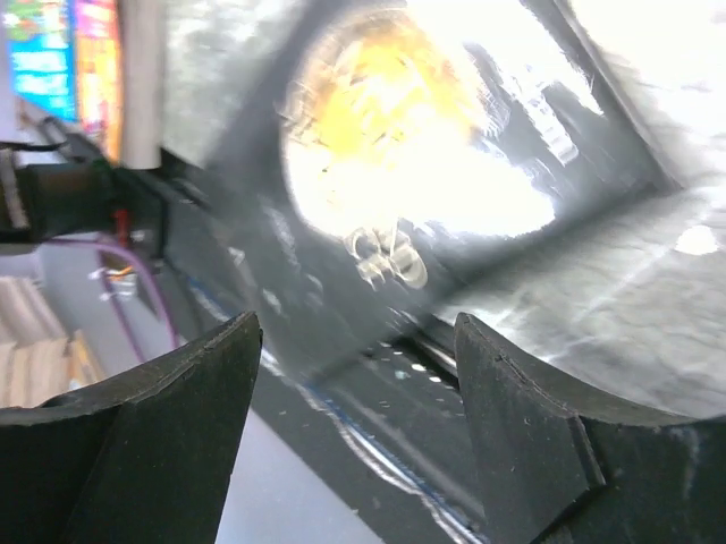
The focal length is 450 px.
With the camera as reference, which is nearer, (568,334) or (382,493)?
(568,334)

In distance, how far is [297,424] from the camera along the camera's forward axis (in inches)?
11.42

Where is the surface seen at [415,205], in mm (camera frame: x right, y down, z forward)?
(18, -27, 186)

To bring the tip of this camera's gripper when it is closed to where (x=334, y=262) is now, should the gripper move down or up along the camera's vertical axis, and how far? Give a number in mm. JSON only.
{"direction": "up", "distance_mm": 22}

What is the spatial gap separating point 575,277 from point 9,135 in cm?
70.8

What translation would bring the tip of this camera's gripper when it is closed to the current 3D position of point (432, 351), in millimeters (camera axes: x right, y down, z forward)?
(34, 21, 66)

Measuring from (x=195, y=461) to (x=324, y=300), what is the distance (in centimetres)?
14.6

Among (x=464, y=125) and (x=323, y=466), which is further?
(x=323, y=466)

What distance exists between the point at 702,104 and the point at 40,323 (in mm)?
695

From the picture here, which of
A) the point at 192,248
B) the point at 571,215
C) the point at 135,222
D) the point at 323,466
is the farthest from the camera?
the point at 135,222

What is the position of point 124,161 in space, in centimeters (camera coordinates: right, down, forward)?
(-19.8, -8.6, 35.2)

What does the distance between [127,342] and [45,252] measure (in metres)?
0.26

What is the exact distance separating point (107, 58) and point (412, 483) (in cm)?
37.3

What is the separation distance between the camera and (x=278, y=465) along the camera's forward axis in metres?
0.32

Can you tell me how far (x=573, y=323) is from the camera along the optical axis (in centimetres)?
16.9

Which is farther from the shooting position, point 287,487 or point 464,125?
point 287,487

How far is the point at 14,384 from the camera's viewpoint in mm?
549

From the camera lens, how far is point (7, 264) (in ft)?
2.06

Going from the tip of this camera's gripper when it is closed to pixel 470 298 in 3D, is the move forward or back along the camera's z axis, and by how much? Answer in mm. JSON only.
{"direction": "forward", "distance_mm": 47}

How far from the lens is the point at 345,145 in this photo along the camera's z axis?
0.20 meters

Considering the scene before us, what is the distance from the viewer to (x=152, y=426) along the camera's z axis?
0.08 metres

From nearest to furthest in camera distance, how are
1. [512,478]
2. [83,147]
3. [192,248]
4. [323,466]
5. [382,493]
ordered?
[512,478] → [382,493] → [323,466] → [192,248] → [83,147]

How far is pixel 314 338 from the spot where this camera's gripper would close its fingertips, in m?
0.12

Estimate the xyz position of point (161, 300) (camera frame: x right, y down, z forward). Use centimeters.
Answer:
(-18.3, 2.7, 38.5)

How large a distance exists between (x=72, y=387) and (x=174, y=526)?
2.116 feet

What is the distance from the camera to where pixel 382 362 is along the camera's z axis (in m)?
0.24

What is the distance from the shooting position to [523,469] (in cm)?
8.1
